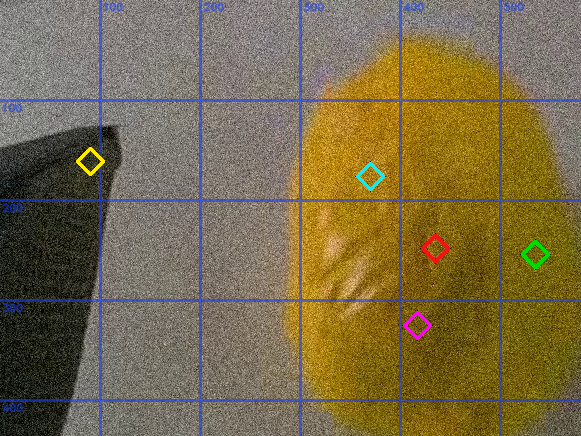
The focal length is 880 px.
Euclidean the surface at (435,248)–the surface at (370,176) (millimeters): 16
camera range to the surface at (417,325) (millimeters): 129
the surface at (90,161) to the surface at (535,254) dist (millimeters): 70
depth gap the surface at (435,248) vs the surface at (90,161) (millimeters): 34
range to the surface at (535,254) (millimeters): 133
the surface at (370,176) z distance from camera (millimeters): 138
